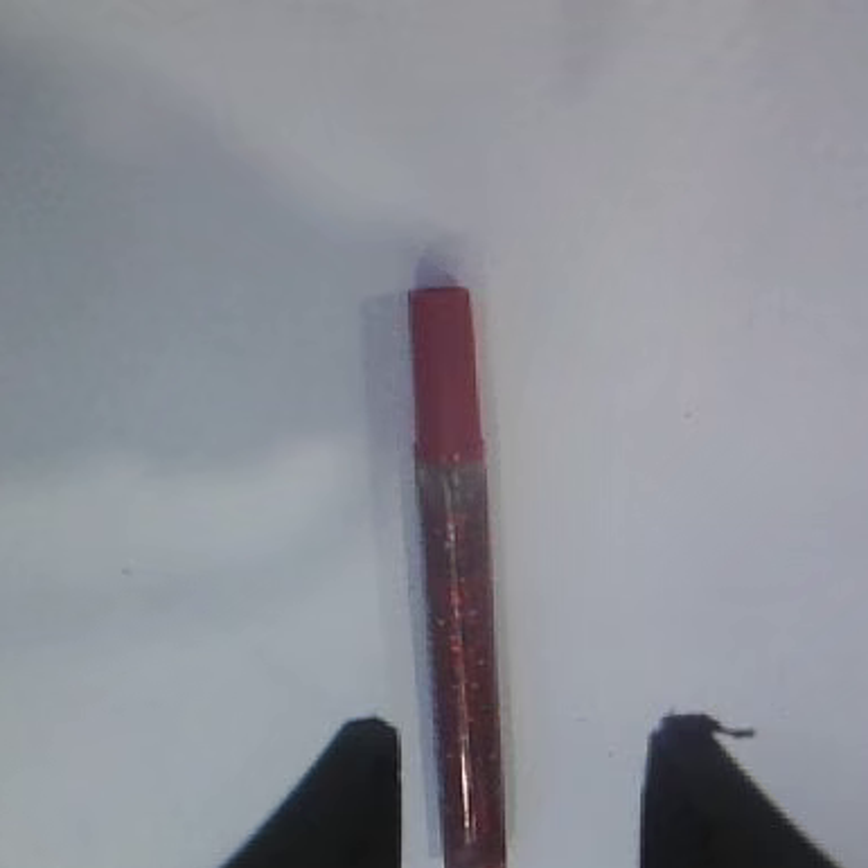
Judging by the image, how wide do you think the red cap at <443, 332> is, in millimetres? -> 11mm
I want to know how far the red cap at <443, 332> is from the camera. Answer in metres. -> 0.21m
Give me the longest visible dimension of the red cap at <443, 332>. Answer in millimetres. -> 33mm
